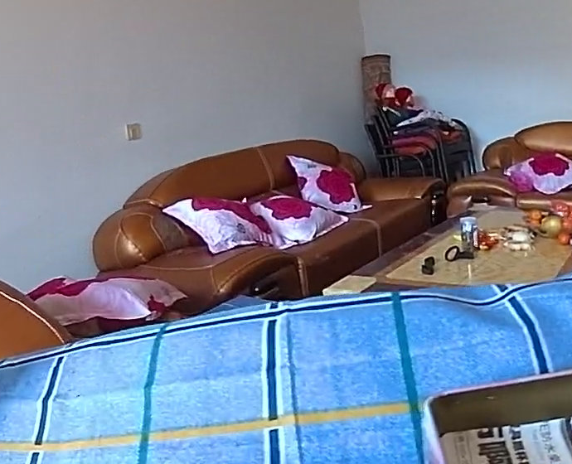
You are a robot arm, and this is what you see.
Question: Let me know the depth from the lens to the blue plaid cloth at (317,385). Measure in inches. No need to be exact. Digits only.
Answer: 11

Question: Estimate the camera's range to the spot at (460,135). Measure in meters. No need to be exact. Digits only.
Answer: 3.88

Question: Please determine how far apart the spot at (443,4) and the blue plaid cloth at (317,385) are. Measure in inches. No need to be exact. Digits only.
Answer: 174

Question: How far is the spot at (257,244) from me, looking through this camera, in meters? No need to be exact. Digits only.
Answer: 2.25

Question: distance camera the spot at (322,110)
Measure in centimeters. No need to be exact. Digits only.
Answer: 392

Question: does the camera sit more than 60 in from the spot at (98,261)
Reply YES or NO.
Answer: YES

